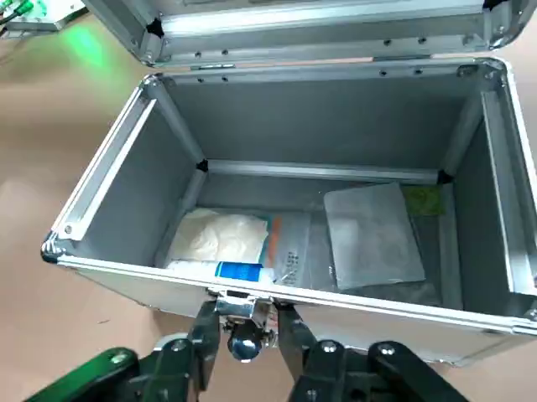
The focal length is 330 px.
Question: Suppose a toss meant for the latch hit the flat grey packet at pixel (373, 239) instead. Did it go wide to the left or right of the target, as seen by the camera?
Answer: Right

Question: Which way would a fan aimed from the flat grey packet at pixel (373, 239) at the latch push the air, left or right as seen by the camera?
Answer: Left

